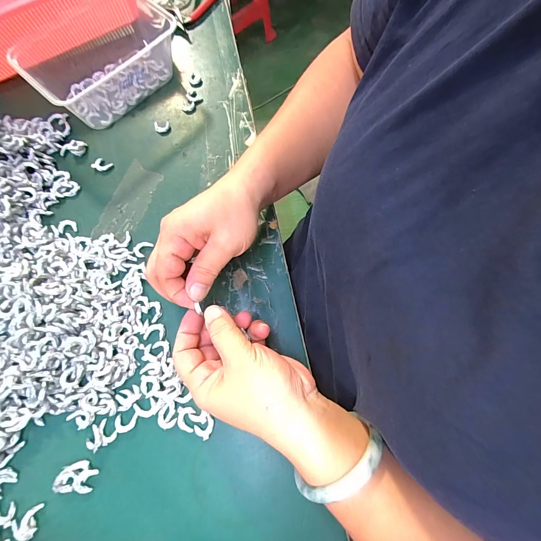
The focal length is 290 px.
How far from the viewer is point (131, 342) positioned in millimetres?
267

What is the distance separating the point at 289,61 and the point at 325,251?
63.96 inches

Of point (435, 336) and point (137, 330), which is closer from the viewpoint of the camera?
point (435, 336)

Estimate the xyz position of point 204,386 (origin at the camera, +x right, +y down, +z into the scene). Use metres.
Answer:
(-0.046, 0.081, 0.205)

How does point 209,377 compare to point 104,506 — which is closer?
point 209,377

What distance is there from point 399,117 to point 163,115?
299mm

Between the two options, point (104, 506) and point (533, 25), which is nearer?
point (533, 25)

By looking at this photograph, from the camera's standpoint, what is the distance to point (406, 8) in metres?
0.17

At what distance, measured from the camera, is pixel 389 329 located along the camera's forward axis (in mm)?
154

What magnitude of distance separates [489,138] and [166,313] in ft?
0.87

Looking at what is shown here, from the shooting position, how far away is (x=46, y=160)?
32.8 centimetres

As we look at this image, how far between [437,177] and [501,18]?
65 mm

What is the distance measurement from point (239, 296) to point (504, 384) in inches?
8.22

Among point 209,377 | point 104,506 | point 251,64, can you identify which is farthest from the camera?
point 251,64

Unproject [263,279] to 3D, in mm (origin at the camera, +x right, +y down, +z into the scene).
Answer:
(-7, 9, 289)

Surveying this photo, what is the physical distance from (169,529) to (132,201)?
0.984 feet

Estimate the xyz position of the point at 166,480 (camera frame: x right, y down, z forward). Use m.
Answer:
(-0.085, 0.172, 0.239)

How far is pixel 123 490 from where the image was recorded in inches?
9.37

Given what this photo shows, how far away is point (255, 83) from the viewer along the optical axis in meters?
1.39

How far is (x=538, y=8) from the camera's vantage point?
0.11 m

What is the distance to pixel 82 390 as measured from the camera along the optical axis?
25.5 cm

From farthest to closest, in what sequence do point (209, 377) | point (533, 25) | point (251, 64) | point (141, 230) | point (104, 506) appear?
point (251, 64)
point (141, 230)
point (104, 506)
point (209, 377)
point (533, 25)

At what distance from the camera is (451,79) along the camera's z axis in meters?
0.13
